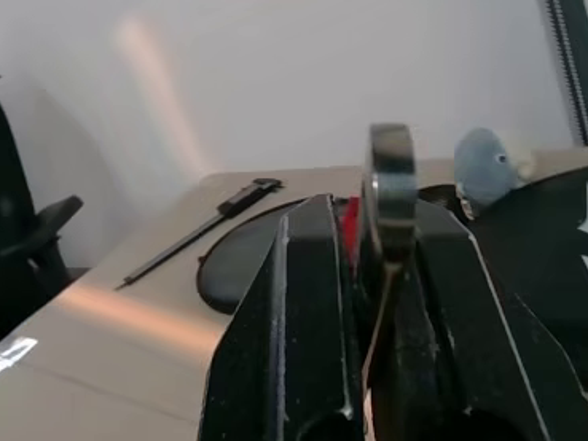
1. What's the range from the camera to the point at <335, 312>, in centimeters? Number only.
6.6
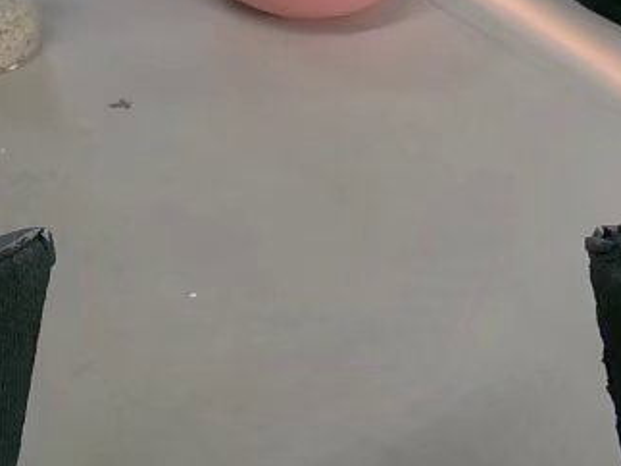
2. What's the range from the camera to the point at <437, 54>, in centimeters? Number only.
40.2
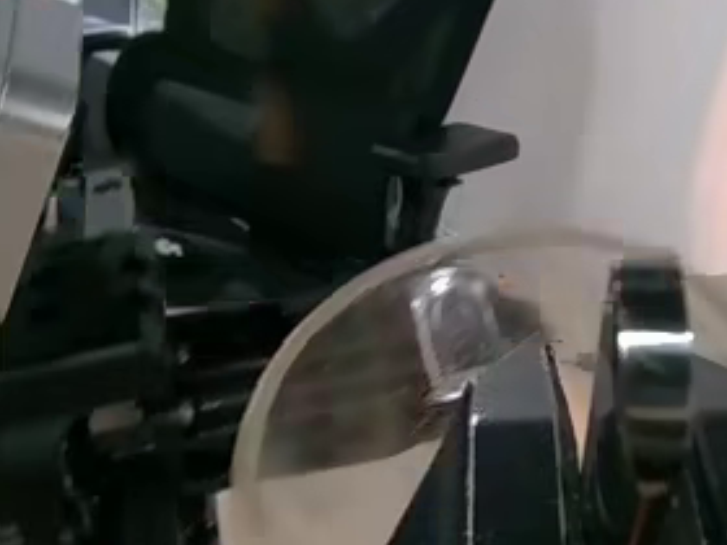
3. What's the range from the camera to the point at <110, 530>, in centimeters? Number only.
20.5
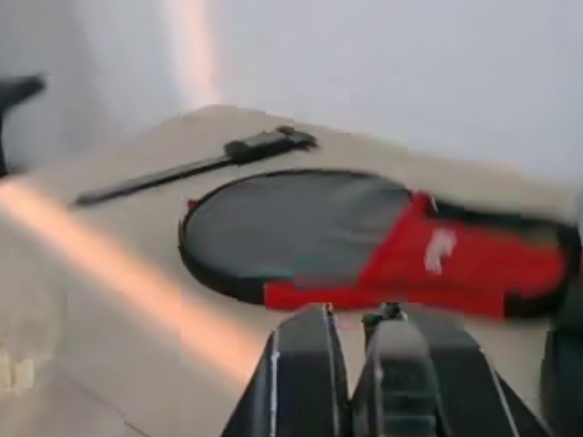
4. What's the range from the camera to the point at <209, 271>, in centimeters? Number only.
47.5
